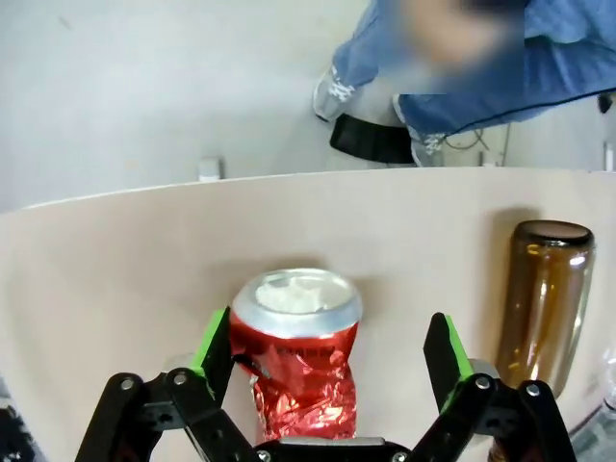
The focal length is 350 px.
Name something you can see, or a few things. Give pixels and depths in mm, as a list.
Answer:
- red can (294, 380): 123 mm
- brown bottle (544, 299): 152 mm

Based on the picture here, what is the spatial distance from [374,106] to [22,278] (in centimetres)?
99.4

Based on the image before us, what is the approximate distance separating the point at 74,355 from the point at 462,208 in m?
0.217

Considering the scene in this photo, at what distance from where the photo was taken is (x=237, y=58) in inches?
34.31

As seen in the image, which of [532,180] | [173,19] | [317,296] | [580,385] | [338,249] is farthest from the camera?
[173,19]

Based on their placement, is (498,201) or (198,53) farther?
(198,53)

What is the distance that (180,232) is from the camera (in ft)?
0.472

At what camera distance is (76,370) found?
0.144 meters

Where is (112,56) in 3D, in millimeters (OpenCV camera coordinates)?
(-552, -507, 784)

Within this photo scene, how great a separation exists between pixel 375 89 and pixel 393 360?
0.936 metres

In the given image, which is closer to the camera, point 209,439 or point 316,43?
point 209,439

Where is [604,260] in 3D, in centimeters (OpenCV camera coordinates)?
(25.8, 2.1, 22.3)

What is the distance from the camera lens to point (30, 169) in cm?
78.7

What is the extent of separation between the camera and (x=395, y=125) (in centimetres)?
99.9

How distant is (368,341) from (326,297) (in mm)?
58

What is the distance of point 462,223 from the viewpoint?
0.176 metres

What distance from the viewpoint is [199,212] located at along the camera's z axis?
0.144 metres

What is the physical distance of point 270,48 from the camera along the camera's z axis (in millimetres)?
885
